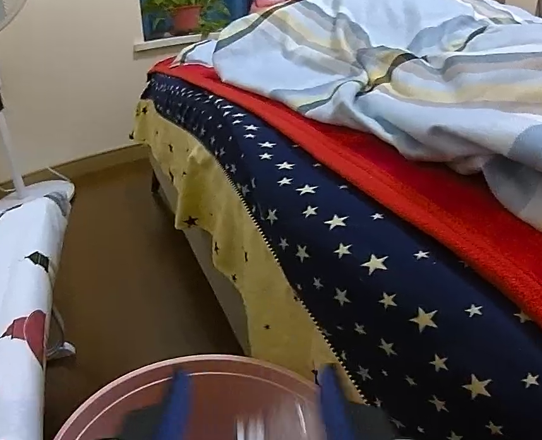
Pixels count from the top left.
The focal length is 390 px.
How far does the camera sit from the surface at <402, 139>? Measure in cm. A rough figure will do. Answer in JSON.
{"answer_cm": 23}
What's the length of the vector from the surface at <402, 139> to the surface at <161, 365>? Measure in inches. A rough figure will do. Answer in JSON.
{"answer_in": 10}
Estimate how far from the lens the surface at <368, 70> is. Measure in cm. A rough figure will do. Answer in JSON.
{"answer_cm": 40}
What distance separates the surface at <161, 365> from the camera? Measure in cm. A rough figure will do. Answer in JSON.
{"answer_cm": 30}
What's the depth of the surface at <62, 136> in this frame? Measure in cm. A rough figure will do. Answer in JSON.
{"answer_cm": 138}
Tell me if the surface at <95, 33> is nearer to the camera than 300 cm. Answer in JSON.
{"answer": true}
